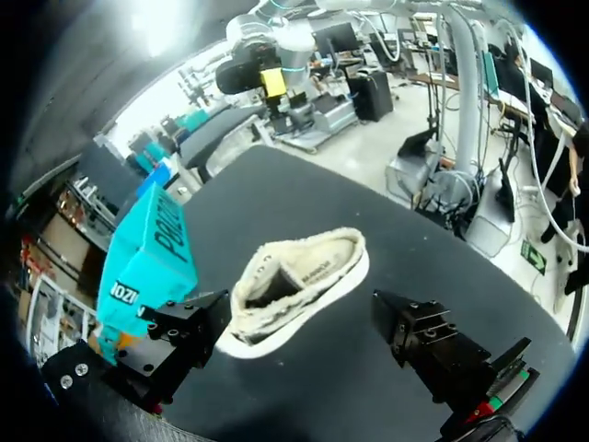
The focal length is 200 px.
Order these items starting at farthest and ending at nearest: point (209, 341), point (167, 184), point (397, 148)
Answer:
point (397, 148) > point (167, 184) > point (209, 341)

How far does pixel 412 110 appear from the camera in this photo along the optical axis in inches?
69.95

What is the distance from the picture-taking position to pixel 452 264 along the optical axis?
0.217 metres

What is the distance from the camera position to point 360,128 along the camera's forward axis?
1.854 m

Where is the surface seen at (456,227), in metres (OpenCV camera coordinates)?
(0.836, 0.005, 0.798)

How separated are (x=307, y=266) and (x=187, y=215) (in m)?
0.509

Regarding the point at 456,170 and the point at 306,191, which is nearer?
the point at 306,191

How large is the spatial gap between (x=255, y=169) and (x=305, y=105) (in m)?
1.956

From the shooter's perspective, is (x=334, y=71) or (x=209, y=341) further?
(x=334, y=71)

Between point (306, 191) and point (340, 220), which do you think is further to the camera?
point (306, 191)

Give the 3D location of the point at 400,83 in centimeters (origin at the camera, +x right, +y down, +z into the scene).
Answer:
(176.8, -251.5, 237.4)

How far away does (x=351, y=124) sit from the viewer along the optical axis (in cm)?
193.0

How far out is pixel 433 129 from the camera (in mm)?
809

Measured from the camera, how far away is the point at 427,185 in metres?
0.847

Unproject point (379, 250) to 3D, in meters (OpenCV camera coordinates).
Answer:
(0.122, 0.037, 0.281)

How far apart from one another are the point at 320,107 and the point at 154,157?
170.1 cm

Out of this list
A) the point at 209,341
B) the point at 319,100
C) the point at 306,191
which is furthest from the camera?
the point at 319,100

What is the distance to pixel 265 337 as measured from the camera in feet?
0.729

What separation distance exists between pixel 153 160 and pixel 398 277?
1.946 m

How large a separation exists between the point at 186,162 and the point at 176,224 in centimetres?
84.7

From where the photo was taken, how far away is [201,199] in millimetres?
612

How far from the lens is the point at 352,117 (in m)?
1.865

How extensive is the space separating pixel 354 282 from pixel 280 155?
455 mm
